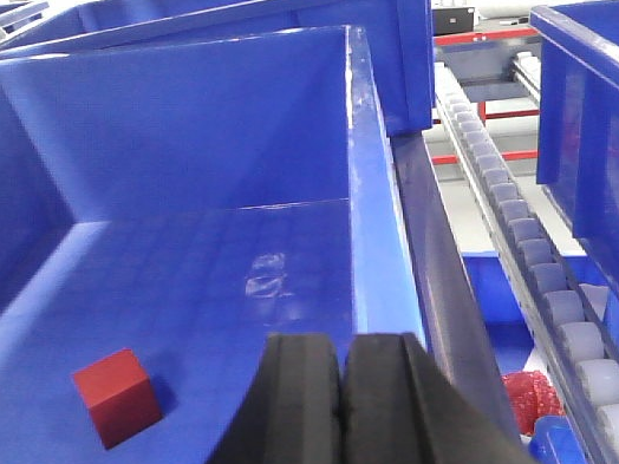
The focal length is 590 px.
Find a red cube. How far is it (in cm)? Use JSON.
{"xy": [117, 394], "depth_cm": 33.4}
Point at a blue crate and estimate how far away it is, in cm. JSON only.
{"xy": [369, 187], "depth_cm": 23.6}
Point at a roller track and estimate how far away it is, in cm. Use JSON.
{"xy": [551, 293], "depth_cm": 43.0}
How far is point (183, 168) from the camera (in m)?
0.565
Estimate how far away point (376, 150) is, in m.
0.267
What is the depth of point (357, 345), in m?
0.106
